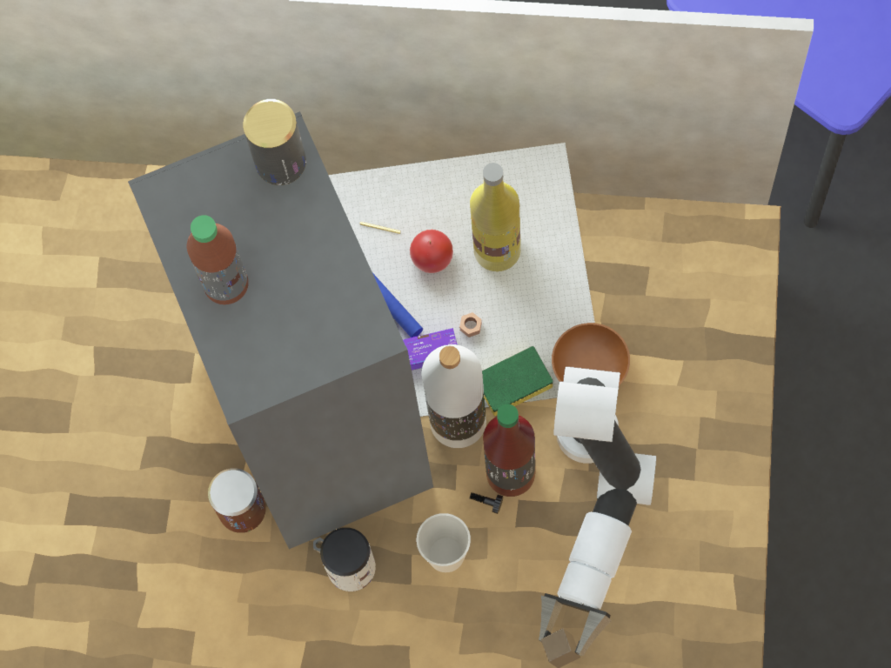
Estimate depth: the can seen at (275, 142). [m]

Approximately 2.49 metres

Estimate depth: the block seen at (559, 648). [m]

Approximately 2.89 metres

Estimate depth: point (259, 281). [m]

Approximately 2.56 metres

